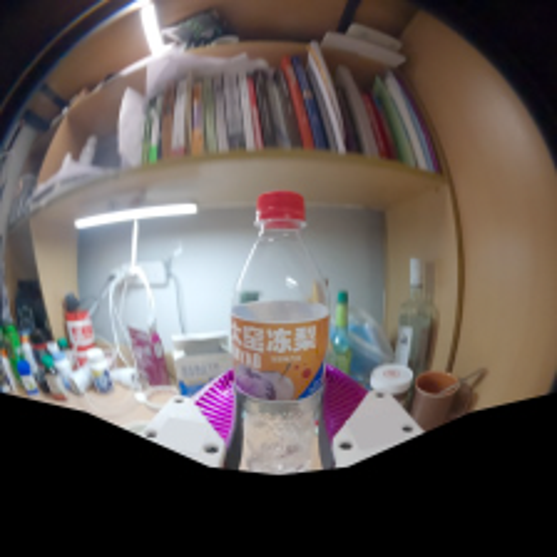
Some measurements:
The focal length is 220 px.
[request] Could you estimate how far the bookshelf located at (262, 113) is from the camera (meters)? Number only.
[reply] 0.315
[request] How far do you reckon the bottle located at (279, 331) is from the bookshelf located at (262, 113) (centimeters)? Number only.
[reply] 39.9
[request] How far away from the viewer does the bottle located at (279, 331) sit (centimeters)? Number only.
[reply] 8.8
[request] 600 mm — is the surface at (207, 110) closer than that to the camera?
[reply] Yes.
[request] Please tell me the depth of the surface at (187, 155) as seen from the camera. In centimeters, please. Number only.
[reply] 26.7
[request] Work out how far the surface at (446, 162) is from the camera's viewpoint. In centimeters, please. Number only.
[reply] 29.9
